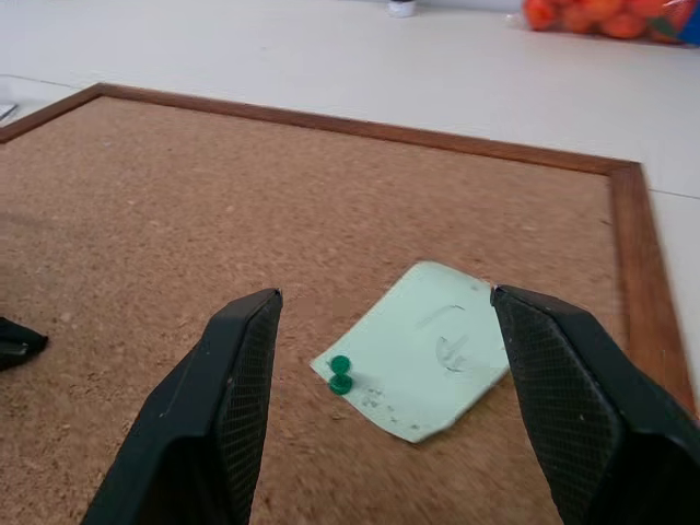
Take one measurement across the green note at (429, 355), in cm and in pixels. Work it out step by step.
Real size: about 5.0 cm
Endpoints: (378, 302), (474, 403)
Size in pixels = sqrt((474 - 378)^2 + (403 - 302)^2) = 139 px
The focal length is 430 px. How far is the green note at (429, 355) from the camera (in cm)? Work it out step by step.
Depth = focal length * real size / size in pixels = 430 * 5.0 / 139 = 15.5 cm
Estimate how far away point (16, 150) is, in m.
0.27
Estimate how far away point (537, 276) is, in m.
0.17
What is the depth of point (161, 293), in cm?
17.0
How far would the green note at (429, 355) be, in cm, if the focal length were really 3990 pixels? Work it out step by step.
Depth = focal length * real size / size in pixels = 3990 * 5.0 / 139 = 143.5 cm
